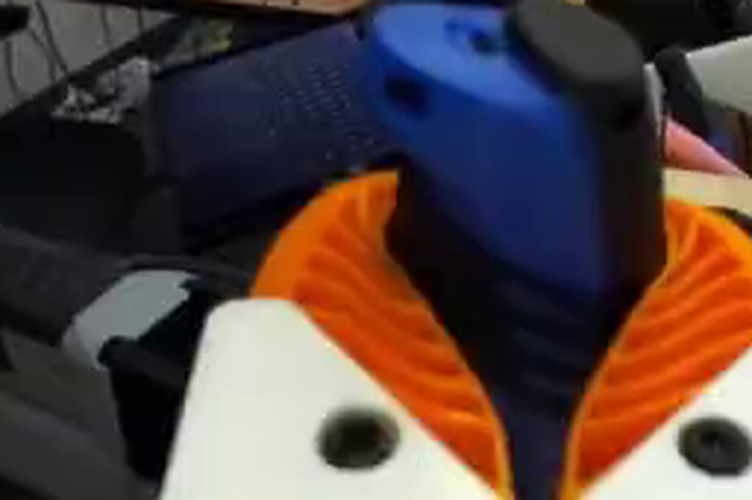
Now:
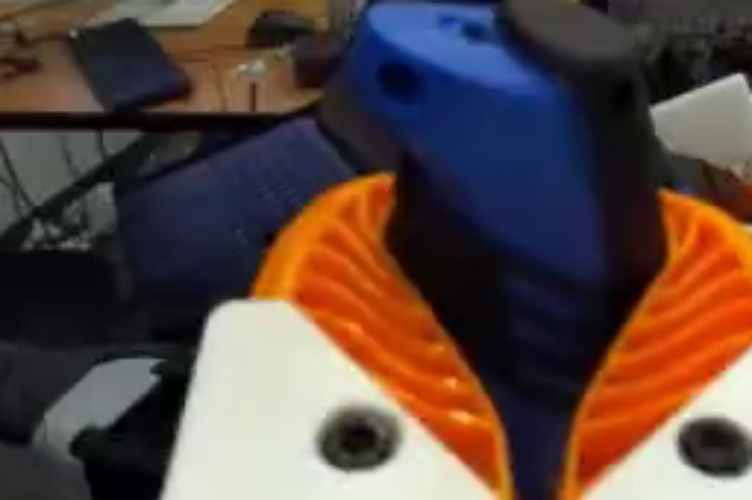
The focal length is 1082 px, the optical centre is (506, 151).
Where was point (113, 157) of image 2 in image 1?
[150, 30]
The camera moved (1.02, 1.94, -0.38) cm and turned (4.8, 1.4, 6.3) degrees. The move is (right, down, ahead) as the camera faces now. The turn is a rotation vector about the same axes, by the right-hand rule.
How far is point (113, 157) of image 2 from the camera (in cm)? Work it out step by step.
In image 1: (150, 30)
Lens distortion: small
With the camera's turn undone = (150, 30) rotated by (-4.8, -1.4, -6.3) degrees = (116, 162)
Parallax in y = 162 - 157 = 5 px, too small to triangulate
Depth ≈ 302.2 cm
